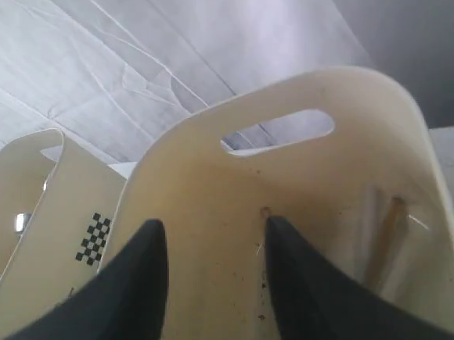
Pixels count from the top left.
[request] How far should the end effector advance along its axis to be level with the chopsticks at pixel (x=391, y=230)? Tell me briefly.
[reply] 15.0 centimeters along the approach axis.
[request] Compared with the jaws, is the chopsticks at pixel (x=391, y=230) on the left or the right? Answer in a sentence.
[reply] That's right.
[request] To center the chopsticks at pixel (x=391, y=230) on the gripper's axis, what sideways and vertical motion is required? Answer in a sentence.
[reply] Move the gripper 14.4 centimeters to the right and 8.4 centimeters down.
